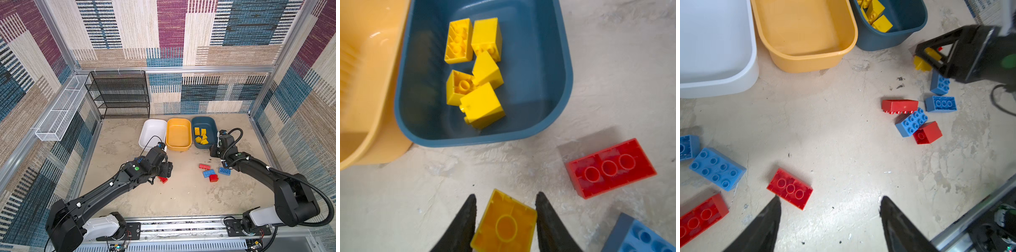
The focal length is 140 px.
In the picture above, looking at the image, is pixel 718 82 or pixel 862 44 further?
pixel 862 44

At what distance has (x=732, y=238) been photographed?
0.638ft

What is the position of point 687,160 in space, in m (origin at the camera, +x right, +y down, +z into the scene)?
(-0.245, 0.050, 0.187)

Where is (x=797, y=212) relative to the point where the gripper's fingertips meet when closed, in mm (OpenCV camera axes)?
(-73, 87, 135)

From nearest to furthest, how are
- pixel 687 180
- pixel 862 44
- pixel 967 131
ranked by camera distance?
pixel 687 180
pixel 862 44
pixel 967 131

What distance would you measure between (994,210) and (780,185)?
456mm

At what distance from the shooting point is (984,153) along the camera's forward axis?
39.6cm

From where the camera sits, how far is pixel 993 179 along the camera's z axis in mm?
391

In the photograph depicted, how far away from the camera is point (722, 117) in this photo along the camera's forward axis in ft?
0.69

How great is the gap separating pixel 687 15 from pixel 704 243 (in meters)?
0.35

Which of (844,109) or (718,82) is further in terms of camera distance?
(844,109)

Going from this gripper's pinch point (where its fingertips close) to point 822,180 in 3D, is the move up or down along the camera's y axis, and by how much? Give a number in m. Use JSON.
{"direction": "down", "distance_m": 0.042}

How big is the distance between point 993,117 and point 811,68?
49.5 cm

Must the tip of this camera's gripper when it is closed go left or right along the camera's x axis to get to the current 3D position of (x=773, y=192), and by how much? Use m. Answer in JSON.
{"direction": "left", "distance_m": 0.100}

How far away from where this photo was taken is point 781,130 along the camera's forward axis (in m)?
0.24

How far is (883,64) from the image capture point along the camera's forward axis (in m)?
0.34

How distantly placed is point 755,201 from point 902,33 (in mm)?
382

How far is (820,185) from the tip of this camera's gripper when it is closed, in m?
0.17

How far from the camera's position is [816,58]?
0.21 metres

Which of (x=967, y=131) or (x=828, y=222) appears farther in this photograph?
(x=967, y=131)

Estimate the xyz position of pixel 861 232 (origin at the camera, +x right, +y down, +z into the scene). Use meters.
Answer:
(0.023, 0.176, 0.260)

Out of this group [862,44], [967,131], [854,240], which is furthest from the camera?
[967,131]

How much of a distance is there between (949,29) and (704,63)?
0.60 meters

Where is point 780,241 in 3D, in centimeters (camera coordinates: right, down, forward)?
(-10.6, 17.0, 21.5)

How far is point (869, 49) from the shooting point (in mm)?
316

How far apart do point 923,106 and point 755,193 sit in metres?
0.39

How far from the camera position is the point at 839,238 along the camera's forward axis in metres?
0.25
